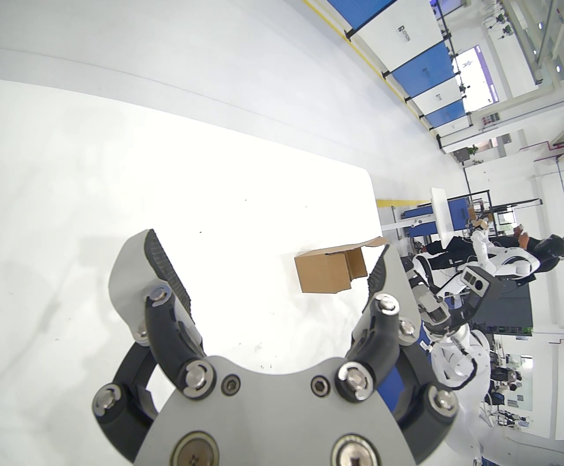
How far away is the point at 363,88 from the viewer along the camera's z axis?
9.639 ft

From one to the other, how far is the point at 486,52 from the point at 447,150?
8.185 feet

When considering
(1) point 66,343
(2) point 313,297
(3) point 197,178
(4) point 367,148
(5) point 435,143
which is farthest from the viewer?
(5) point 435,143

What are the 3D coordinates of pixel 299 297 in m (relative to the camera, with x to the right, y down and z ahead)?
(0.054, 0.127, 0.455)

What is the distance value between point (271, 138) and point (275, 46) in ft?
3.000

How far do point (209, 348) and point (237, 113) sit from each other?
140.8 centimetres

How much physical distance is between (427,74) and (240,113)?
456.4cm

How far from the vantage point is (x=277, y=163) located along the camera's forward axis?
47.1 cm

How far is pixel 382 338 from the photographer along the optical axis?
7.1 centimetres

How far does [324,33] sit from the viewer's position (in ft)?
7.888

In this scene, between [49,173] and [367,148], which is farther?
[367,148]

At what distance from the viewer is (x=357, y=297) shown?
24.10 inches

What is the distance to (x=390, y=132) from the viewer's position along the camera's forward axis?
11.278 feet

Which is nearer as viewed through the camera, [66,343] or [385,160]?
[66,343]

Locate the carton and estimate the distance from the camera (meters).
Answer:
[330, 270], 0.400 meters

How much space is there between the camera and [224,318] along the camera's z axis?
1.095 ft

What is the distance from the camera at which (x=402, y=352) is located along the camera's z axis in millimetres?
78

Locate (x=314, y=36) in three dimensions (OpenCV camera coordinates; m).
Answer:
(0.438, -2.229, 2.211)
